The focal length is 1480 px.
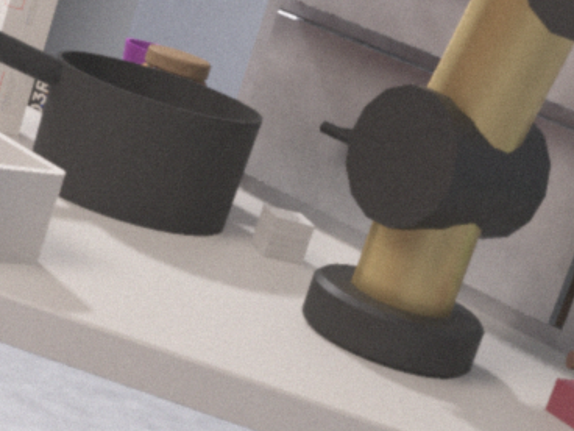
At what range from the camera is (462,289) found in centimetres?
122.7

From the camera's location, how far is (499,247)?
1.193 m

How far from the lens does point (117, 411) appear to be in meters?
2.914

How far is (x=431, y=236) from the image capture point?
0.976 m

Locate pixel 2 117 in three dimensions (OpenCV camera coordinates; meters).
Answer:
(-0.244, -0.083, 1.268)

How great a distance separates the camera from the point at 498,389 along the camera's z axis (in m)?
1.009

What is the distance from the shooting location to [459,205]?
3.129 ft

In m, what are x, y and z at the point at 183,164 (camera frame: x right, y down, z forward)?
(-0.078, -0.038, 1.112)

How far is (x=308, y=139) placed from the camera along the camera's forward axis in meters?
1.319

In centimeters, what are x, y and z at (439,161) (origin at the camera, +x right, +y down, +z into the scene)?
(9.6, -3.4, 94.3)

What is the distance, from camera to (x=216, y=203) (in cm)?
114.9

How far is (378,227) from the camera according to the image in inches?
39.25

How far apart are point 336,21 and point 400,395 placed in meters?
0.489
